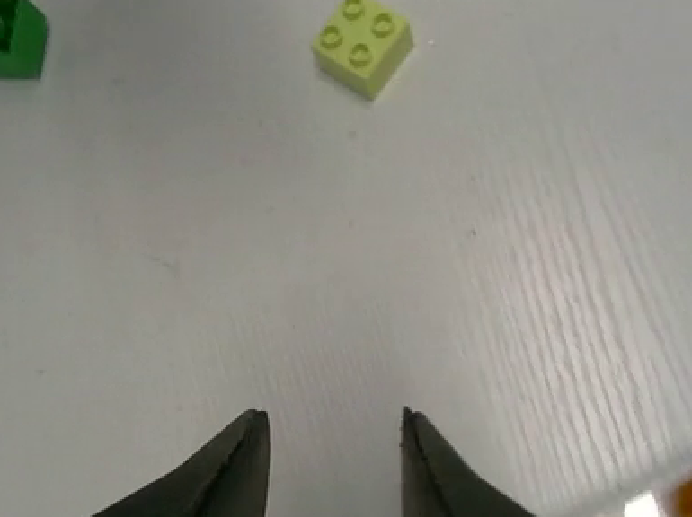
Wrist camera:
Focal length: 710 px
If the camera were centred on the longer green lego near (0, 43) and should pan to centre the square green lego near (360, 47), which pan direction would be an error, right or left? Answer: Left
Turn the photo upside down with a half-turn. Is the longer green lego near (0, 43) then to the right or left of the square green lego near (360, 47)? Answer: Right
